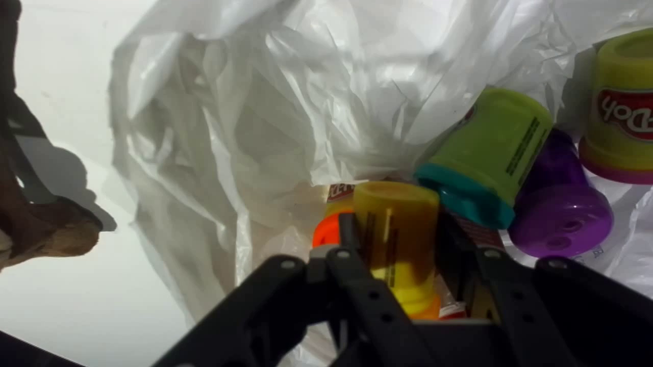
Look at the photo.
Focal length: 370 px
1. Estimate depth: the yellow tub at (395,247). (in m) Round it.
0.15
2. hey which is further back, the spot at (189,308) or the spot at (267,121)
spot at (267,121)
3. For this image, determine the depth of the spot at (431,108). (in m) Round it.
0.19
